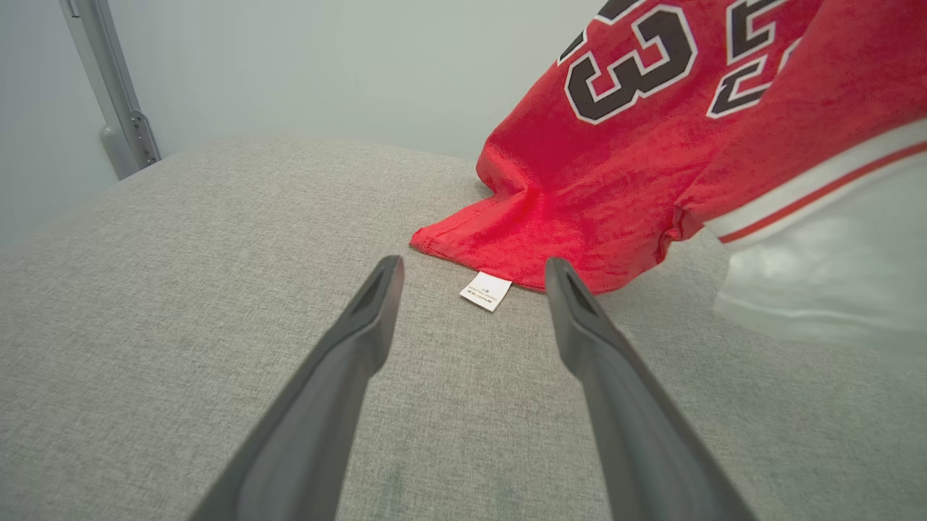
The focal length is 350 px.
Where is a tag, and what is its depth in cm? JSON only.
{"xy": [486, 290], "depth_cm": 24.7}
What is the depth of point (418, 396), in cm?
18.5
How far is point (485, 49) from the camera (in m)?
0.629
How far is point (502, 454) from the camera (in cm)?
16.9
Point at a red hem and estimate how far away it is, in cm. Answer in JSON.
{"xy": [550, 239], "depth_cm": 27.1}
